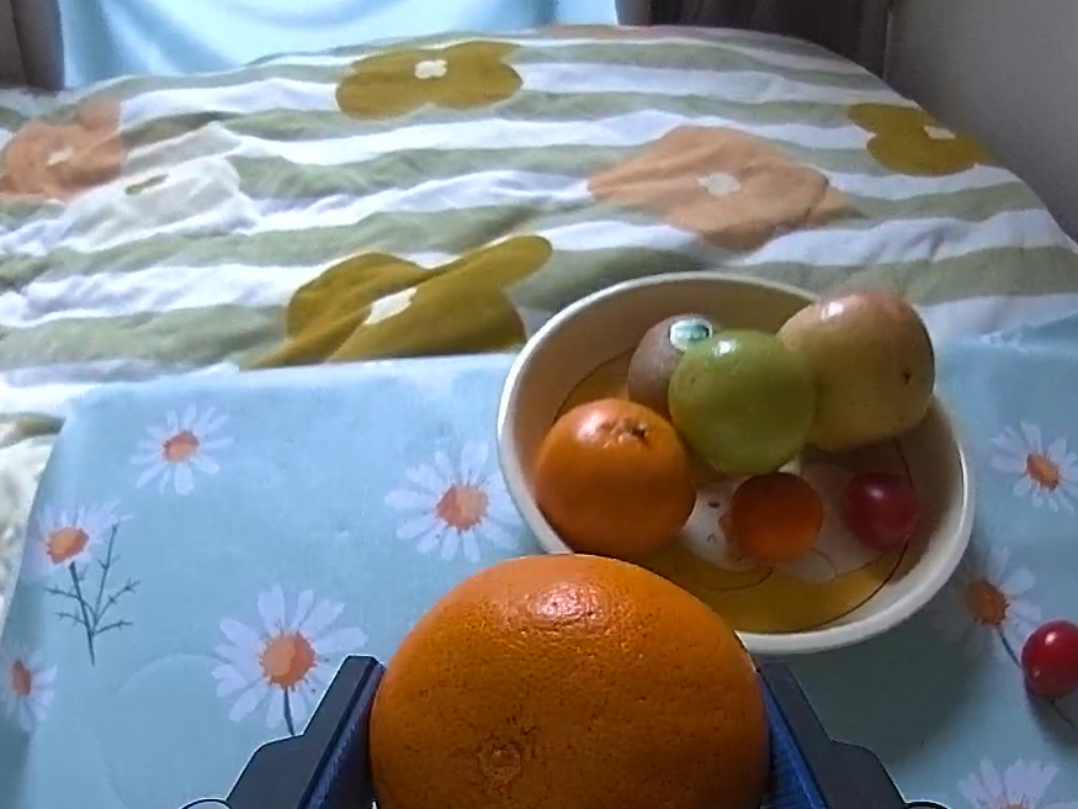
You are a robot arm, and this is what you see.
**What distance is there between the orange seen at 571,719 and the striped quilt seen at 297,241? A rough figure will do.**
30 inches

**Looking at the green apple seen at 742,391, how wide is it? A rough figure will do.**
2 inches

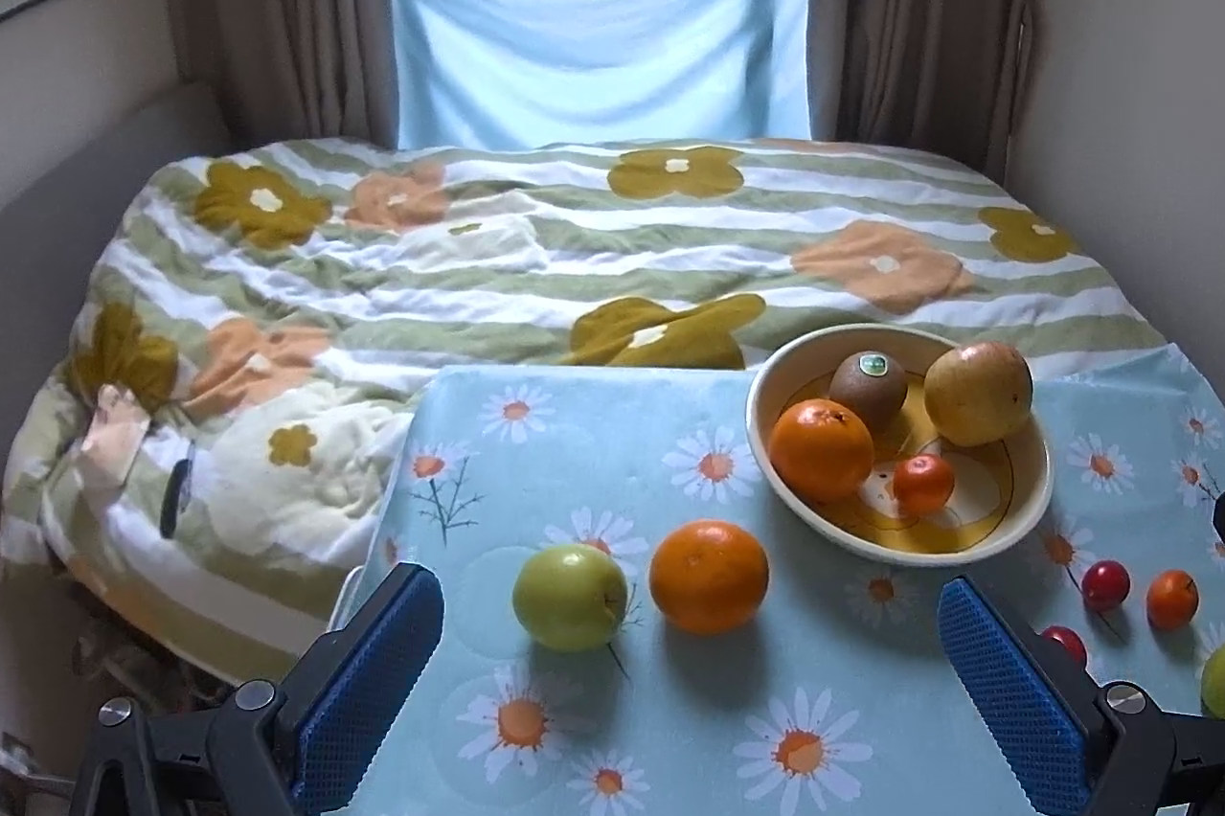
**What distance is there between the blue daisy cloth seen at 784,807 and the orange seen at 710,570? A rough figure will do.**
5 inches

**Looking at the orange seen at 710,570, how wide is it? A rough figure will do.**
2 inches

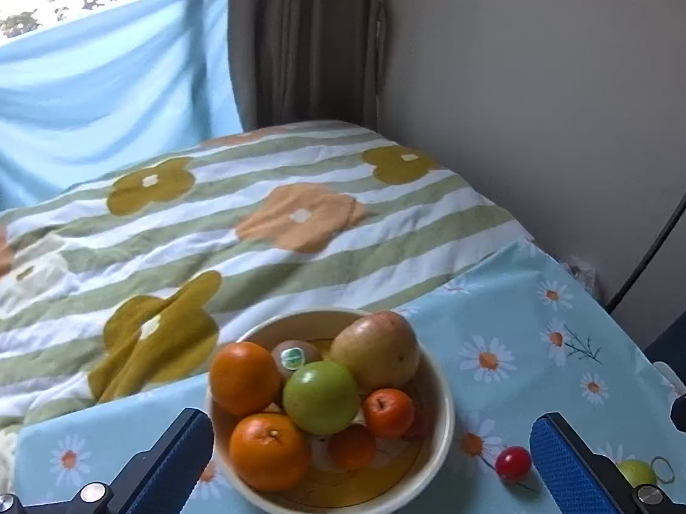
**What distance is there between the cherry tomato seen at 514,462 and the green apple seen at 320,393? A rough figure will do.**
6 inches

